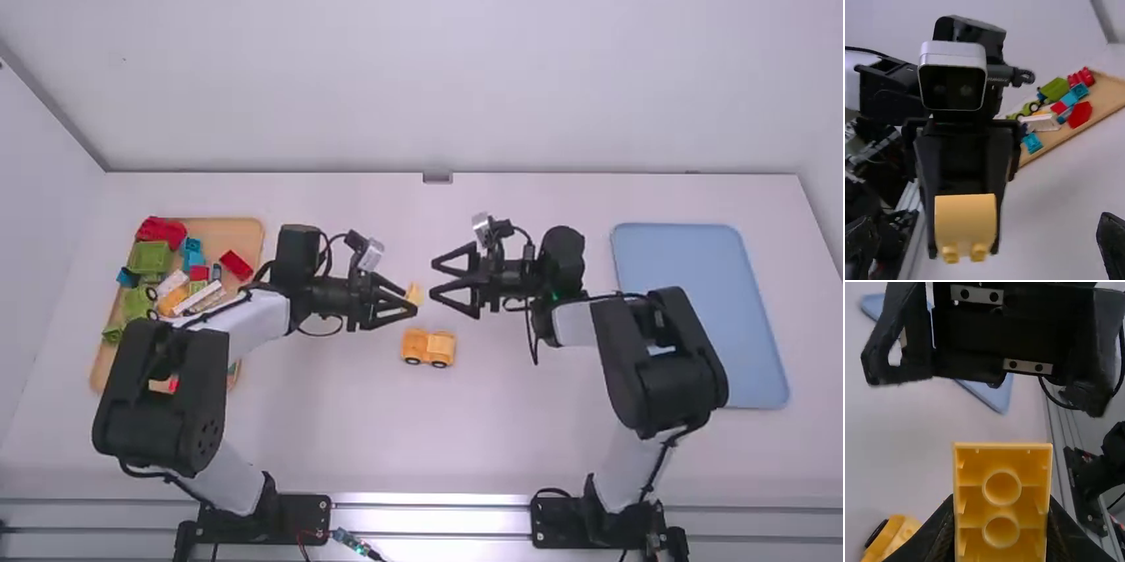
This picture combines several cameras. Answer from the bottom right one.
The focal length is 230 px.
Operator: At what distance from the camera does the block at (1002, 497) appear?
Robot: 0.08 m.
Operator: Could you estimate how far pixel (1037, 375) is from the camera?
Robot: 0.17 m.
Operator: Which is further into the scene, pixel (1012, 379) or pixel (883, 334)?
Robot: Pixel (1012, 379).
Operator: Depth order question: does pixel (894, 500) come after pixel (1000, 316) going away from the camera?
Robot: Yes.
